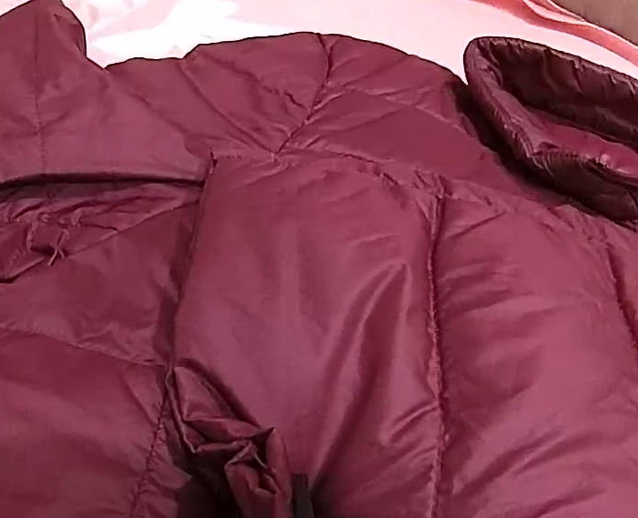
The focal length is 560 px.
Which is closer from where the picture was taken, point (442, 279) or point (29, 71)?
point (442, 279)

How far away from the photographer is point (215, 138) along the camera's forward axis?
195mm

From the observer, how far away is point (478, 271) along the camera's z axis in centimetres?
14.9

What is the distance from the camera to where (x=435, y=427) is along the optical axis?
0.112 m

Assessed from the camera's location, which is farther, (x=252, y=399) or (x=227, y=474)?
(x=252, y=399)

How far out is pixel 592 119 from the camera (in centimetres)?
28.4

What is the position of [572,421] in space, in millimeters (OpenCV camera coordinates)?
(59, 35, 115)

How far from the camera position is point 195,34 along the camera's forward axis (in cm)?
32.5

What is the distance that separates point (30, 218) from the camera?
0.147 meters

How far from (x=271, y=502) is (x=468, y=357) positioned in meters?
0.059

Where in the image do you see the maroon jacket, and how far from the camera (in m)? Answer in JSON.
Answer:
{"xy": [501, 398], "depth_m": 0.118}

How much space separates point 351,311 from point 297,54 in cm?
17.6

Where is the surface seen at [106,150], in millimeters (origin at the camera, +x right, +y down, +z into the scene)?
(-65, -36, 165)

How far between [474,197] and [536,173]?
6.0 centimetres

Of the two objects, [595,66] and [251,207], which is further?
[595,66]

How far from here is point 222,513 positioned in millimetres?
99

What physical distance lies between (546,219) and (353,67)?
126 millimetres

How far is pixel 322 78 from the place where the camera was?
0.818 ft
